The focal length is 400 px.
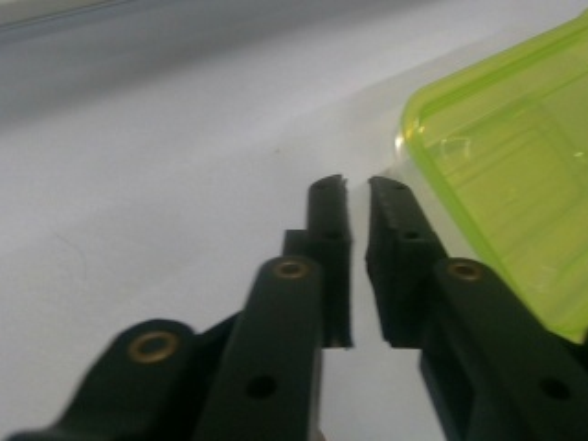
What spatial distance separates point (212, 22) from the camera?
196mm

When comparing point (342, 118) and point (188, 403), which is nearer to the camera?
point (188, 403)

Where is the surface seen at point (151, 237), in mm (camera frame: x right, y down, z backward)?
(-55, 7, -161)

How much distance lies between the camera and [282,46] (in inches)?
7.86

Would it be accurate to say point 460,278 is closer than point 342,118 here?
Yes

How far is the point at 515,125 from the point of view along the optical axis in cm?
21.3

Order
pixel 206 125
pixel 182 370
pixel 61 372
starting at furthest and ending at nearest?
pixel 206 125 > pixel 61 372 > pixel 182 370

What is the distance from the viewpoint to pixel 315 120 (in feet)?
0.625

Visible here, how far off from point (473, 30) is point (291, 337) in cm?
24.0

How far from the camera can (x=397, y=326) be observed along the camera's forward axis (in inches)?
3.27

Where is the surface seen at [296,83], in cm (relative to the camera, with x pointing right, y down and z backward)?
(0.2, -6.7, -19.5)

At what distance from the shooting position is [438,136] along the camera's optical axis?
20.1cm

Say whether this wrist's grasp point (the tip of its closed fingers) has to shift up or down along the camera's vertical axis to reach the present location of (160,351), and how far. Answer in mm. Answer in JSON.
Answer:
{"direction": "down", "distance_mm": 24}

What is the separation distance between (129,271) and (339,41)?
0.495 feet

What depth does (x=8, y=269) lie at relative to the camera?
0.149 meters

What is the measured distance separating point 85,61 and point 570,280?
25.1 cm

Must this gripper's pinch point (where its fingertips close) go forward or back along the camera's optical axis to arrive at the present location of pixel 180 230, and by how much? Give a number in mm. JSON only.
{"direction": "forward", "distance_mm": 57}

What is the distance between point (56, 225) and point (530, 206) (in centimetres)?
21.7

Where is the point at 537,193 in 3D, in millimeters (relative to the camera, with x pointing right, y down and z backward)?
(131, -14, -203)

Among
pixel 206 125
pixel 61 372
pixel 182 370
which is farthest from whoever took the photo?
pixel 206 125

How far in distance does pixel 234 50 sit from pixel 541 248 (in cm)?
18.2

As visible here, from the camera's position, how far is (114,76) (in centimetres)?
17.9

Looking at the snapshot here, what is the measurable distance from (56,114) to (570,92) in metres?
0.275

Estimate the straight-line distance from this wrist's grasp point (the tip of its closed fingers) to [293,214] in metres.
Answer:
0.069

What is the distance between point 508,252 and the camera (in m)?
0.189

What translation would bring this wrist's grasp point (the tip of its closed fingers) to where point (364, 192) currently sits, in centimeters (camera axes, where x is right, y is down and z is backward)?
(1.9, -0.9, -7.8)

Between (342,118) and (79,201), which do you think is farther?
(342,118)
